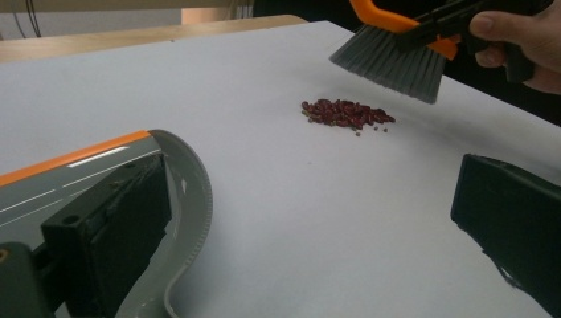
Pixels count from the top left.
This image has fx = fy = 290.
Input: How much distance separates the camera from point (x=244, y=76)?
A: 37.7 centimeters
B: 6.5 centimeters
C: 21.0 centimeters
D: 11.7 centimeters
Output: A
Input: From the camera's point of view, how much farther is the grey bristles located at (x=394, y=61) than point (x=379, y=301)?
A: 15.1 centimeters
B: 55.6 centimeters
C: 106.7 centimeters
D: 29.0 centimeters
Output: A
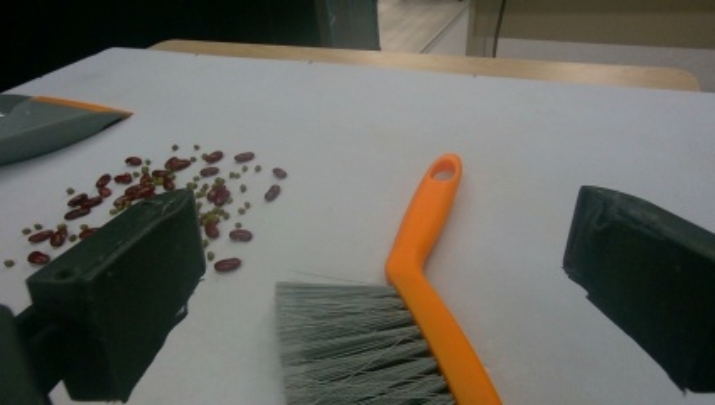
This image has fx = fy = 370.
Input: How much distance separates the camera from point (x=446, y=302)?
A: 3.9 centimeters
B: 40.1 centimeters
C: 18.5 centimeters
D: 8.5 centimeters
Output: C
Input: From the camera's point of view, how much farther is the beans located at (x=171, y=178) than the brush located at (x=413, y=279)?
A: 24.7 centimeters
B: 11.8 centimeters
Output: B
